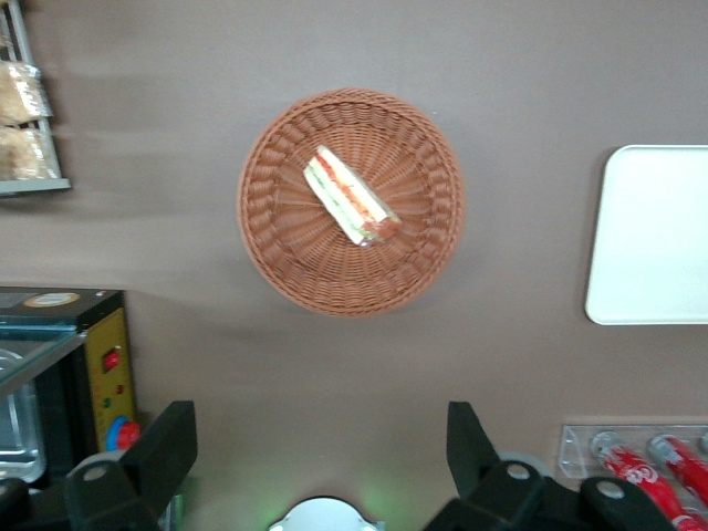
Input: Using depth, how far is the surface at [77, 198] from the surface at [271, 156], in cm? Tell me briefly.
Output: The vector from the surface at [77, 198] to the surface at [271, 156] has a length of 28.9cm.
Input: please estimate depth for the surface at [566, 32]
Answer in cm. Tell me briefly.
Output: The camera is separated from the surface at [566, 32] by 56.2cm.
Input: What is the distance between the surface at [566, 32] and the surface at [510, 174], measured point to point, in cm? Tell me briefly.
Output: The 3D distance between the surface at [566, 32] and the surface at [510, 174] comes to 19.2cm.
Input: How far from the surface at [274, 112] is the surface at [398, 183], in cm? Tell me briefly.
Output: The vector from the surface at [398, 183] to the surface at [274, 112] has a length of 19.3cm.
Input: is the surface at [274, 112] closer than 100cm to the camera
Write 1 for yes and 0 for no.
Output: 1
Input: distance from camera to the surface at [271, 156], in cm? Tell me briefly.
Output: From where the picture was taken, the surface at [271, 156] is about 55.9cm away.
